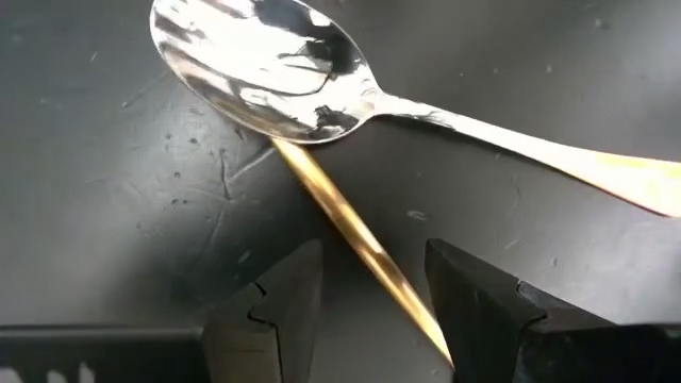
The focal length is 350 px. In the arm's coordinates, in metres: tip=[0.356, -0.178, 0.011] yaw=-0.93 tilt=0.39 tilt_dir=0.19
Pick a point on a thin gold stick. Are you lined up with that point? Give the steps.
Thin gold stick: pixel (351, 230)
Where the gripper would land: (375, 254)
Error right in the picture ≈ -0.008 m
Error up in the picture ≈ 0.009 m
Picture right, in the arm's axes = (cos(yaw), sin(yaw)) = (cos(-0.93), sin(-0.93)) = (0.598, -0.802)
Picture up, in the arm's axes = (-sin(yaw), cos(yaw)) = (0.802, 0.598)
Move = error right × picture right + error up × picture up = -0.008 × (0.598, -0.802) + 0.009 × (0.802, 0.598) = (0.002, 0.012) m
New position = tip + move = (0.356, -0.178) + (0.002, 0.012) = (0.358, -0.166) m
Distance to move = √(0.002² + 0.012²) = 0.012 m
Lined up (within 0.02 m)? 0.012 < 0.02, so yes
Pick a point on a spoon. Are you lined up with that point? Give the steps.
Spoon: pixel (266, 64)
Where the gripper would land: (375, 254)
Error right in the picture ≈ -0.034 m
Error up in the picture ≈ 0.059 m
Picture right, in the arm's axes = (cos(yaw), sin(yaw)) = (cos(-0.93), sin(-0.93)) = (0.598, -0.802)
Picture up, in the arm's axes = (-sin(yaw), cos(yaw)) = (0.802, 0.598)
Move = error right × picture right + error up × picture up = -0.034 × (0.598, -0.802) + 0.059 × (0.802, 0.598) = (0.027, 0.063) m
New position = tip + move = (0.356, -0.178) + (0.027, 0.063) = (0.383, -0.115) m
Distance to move = √(0.027² + 0.063²) = 0.069 m
Lined up (within 0.02 m)? 0.069 ≥ 0.02, so no
